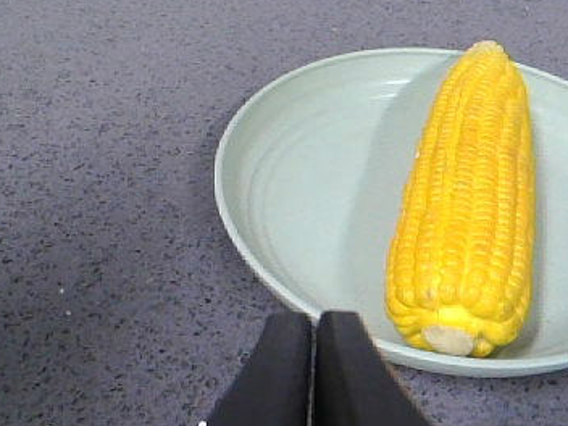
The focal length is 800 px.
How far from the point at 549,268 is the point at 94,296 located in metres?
0.18

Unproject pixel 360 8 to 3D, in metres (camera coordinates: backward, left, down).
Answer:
(-0.498, -0.049, -0.130)

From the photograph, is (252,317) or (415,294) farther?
(252,317)

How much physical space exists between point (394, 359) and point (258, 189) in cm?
11.2

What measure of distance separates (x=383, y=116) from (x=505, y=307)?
0.501 ft

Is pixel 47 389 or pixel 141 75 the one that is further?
pixel 141 75

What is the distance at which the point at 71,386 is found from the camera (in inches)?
11.12

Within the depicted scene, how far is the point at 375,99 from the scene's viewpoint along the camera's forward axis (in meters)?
0.40

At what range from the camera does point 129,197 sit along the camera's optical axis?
0.35m

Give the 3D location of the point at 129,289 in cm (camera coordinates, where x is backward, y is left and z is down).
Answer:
(-31.6, 6.0, 3.0)

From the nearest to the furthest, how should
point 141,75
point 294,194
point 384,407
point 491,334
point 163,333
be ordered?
point 384,407, point 491,334, point 163,333, point 294,194, point 141,75

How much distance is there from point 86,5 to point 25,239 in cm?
20.4

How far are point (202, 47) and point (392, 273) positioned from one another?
224mm

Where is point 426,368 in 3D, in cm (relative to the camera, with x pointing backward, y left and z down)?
(-26.7, -4.8, 5.2)

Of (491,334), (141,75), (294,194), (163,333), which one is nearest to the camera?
(491,334)

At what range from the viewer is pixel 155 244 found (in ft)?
1.10

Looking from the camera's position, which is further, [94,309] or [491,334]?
[94,309]

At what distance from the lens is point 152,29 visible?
468mm

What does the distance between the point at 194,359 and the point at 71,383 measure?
4.2 centimetres

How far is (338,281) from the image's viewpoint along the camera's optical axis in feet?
1.04

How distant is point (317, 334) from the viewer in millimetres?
109

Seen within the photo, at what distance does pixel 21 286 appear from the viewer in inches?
12.43

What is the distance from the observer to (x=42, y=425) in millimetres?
271
